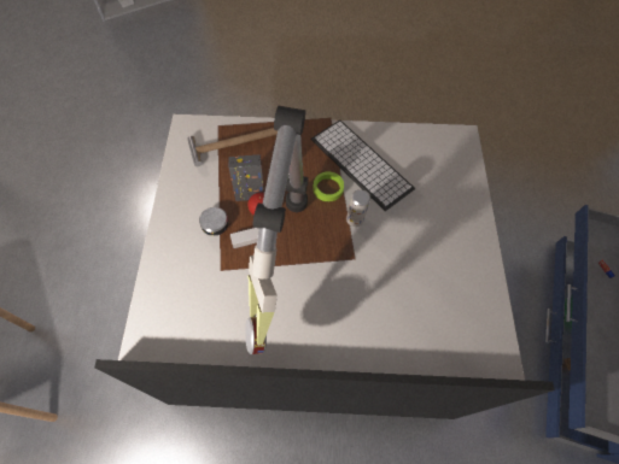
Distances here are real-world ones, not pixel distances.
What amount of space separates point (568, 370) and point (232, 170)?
152.3 cm

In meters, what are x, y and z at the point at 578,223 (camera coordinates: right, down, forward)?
(1.052, -0.034, 1.801)

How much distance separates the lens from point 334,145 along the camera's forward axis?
148.7 cm

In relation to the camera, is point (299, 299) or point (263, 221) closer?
point (263, 221)

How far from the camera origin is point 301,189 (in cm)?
127.9

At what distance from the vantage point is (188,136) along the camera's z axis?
147.3cm

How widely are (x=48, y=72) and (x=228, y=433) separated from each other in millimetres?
2162

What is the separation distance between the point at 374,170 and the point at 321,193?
19.6 cm

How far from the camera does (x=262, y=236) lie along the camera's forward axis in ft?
3.014

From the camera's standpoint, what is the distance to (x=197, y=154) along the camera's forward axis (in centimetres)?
144.0

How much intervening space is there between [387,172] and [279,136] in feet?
2.021

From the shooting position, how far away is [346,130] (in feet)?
4.978

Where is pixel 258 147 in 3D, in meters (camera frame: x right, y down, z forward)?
(-0.170, -0.283, 1.493)

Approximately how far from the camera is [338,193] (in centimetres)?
139.2

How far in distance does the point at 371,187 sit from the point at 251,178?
1.246ft

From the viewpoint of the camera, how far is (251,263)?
1.027 m

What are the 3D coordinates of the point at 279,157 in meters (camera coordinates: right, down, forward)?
(-0.061, -0.152, 0.905)

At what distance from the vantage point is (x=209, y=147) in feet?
4.785

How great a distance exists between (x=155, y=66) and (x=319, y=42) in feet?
3.134
